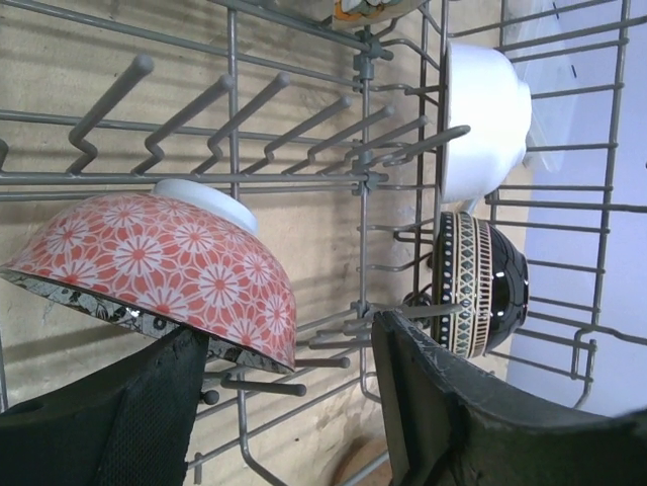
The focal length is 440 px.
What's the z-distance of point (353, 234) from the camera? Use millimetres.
359
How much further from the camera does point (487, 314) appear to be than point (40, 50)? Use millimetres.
96
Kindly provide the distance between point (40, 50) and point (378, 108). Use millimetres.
246
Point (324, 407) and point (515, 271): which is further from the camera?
point (324, 407)
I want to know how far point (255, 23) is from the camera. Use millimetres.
262
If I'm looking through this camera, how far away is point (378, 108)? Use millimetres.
363
